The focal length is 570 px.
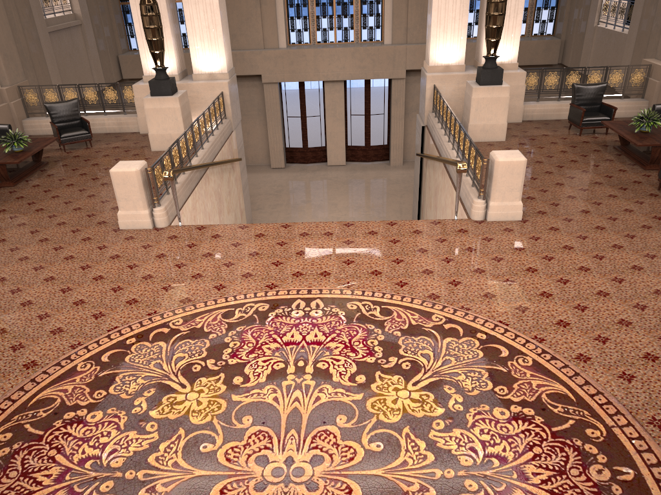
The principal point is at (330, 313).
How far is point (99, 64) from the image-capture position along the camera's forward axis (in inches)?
643

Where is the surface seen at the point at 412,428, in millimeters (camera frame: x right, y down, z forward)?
(613, 863, 4237)

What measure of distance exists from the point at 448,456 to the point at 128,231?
5437mm

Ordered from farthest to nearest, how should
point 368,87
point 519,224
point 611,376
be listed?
1. point 368,87
2. point 519,224
3. point 611,376

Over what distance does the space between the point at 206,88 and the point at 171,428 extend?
355 inches

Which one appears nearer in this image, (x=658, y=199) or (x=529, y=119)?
(x=658, y=199)

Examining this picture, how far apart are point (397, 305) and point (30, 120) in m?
10.3

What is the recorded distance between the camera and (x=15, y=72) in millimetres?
11995

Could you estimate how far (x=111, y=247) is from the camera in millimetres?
7136

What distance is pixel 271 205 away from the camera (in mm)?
16343

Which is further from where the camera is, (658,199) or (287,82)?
(287,82)

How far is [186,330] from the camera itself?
5472mm

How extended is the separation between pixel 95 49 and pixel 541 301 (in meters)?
15.5

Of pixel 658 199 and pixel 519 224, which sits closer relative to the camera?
pixel 519 224

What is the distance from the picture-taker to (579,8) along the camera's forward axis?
16.0 m

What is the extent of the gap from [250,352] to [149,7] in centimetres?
758

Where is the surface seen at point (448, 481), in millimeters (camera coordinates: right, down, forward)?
(788, 1128, 3802)

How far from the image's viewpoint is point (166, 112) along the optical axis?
10.4 m

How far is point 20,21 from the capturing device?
12.4 m

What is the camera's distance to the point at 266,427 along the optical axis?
4297 millimetres

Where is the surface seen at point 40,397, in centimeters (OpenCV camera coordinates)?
(-239, 70, 469)

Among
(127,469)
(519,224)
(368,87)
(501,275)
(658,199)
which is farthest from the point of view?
(368,87)

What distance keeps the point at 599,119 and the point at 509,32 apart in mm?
2453
